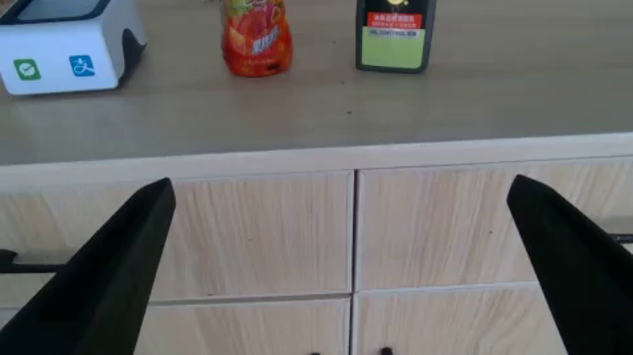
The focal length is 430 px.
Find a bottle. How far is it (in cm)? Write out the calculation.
Position in the image: (257, 44)
Edges: (224, 25), (286, 20)
Size in the image = √((286 − 224)² + (25 − 20)²) = 62 px
Real size ≈ 4.8 cm
Depth = focal length × real size / size in the image = 430 × 4.8 / 62 = 33.3 cm
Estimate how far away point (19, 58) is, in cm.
31.0
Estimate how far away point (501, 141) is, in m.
0.25
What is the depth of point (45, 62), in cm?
31.3
